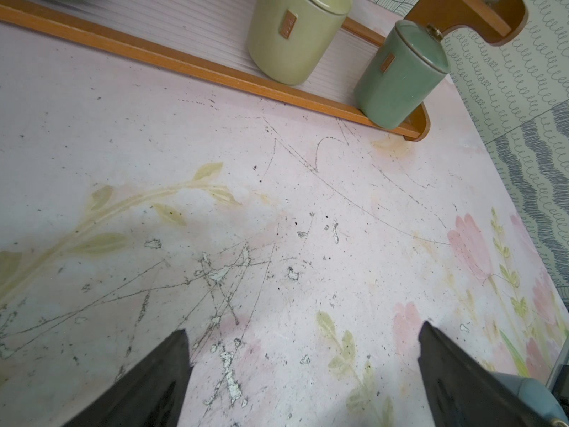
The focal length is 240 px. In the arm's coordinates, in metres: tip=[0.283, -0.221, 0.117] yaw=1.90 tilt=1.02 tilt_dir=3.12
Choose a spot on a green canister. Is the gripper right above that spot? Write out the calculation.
Green canister: pixel (407, 68)
Spot straight below the gripper: (238, 339)
Offset right in the image ≈ 0.125 m
Offset up in the image ≈ 0.239 m
Image right, in the arm's axes = (cos(yaw), sin(yaw)) = (cos(1.90), sin(1.90)) = (-0.323, 0.946)
Image up, in the arm's axes = (-sin(yaw), cos(yaw)) = (-0.946, -0.323)
Move = offset right × image right + offset up × image up = 0.125 × (-0.323, 0.946) + 0.239 × (-0.946, -0.323) = (-0.266, 0.041) m
Target = tip + move = (0.283, -0.221) + (-0.266, 0.041) = (0.017, -0.180) m
Distance to move = √((-0.266)² + 0.041²) = 0.269 m
Lined up (within 0.02 m)? 0.269 ≥ 0.02, so no
